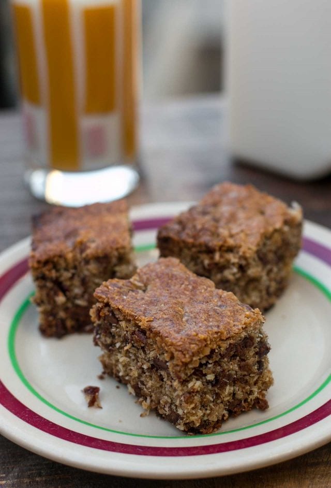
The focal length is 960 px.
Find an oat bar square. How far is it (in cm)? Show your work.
Location: (182, 346)
Edges: (100, 287), (266, 406)
Size in the image = sqrt((266 - 100)**2 + (406 - 287)**2) = 204 px
Physical size ~ 7.6 cm
Distance = focal length * physical size / size in the image = 960 * 7.6 / 204 = 35.8 cm
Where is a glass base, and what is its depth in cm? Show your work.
Location: (82, 185)
Edges: (29, 187), (138, 182)
Size in the image = sqrt((138 - 29)**2 + (187 - 182)**2) = 109 px
Physical size ~ 6.1 cm
Distance = focal length * physical size / size in the image = 960 * 6.1 / 109 = 53.7 cm
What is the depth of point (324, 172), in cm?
55.6
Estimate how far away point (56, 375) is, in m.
0.392
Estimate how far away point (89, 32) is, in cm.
49.6
